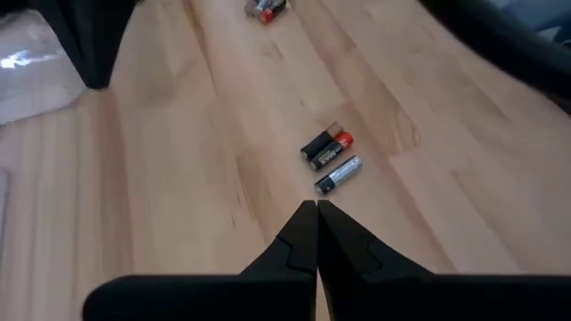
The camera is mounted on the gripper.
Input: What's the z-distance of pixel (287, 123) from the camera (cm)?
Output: 31.1
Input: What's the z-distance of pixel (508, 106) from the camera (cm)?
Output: 30.5
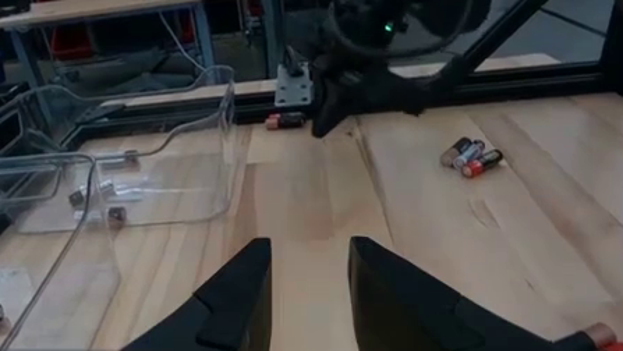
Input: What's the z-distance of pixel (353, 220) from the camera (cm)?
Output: 41.5
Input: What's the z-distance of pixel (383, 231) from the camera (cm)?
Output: 39.8
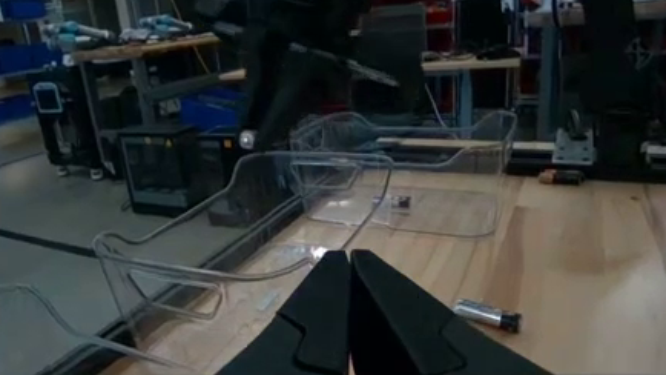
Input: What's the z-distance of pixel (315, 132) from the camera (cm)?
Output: 66.7
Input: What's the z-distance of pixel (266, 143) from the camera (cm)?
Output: 35.0
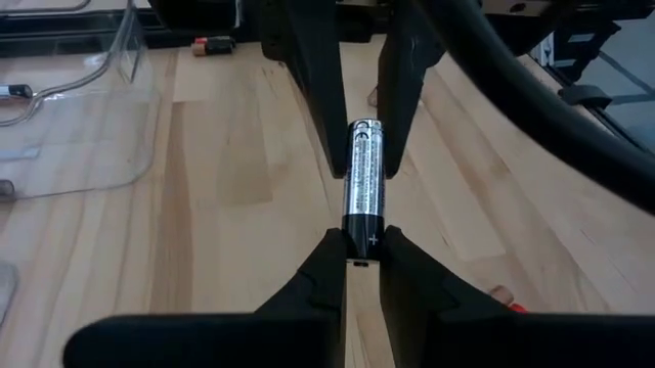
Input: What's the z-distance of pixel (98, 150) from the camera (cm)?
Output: 30.8
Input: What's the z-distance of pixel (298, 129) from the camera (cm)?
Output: 34.2
